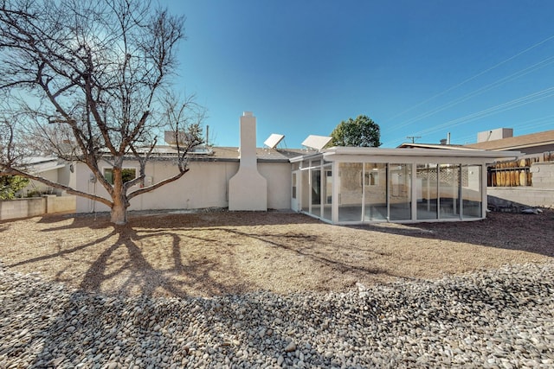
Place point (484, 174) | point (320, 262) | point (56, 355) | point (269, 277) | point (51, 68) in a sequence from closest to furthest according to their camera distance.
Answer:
point (56, 355) < point (269, 277) < point (320, 262) < point (51, 68) < point (484, 174)

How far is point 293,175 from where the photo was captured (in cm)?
1295

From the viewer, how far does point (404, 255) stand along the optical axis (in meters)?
5.33

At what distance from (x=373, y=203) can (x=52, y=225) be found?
12575 mm

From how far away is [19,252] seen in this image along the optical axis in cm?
541

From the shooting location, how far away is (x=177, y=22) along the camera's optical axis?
7.87 meters

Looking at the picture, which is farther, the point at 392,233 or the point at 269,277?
the point at 392,233

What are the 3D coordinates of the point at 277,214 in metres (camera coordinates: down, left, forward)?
(1.52, -0.02, 11.04)

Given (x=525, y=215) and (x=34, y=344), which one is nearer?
(x=34, y=344)

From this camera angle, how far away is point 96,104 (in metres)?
7.56

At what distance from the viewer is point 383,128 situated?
24109 mm

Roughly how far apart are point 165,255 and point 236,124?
8.68 meters

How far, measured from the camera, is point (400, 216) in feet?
30.2

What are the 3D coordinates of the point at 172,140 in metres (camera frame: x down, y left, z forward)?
(-2.33, 5.51, 11.64)

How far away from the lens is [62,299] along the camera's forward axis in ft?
11.0

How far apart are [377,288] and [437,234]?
5165 millimetres

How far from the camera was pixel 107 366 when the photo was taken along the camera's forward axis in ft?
7.49

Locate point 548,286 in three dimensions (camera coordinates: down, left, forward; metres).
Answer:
(1.85, -4.91, 3.98)

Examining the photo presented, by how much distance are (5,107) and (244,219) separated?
8.42 metres

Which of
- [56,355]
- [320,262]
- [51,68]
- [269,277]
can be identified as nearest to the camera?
[56,355]

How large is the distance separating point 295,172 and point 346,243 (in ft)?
21.8

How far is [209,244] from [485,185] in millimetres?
11692

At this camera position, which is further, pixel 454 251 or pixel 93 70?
pixel 93 70
